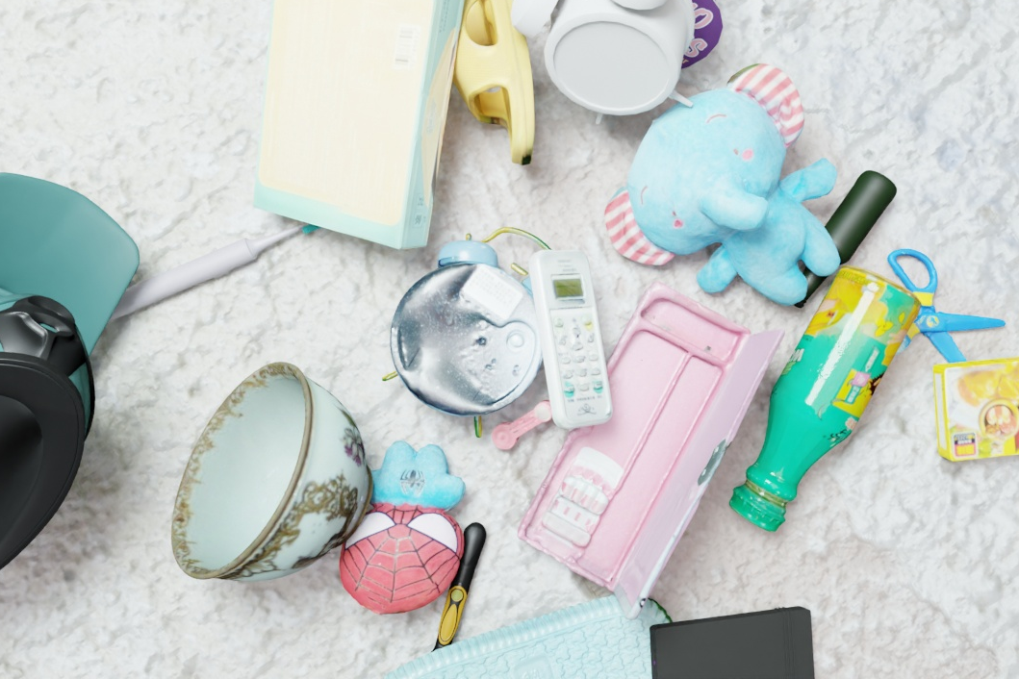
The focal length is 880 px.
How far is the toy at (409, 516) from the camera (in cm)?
67.7
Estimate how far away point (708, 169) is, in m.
0.614
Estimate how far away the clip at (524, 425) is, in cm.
70.5
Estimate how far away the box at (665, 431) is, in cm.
65.6
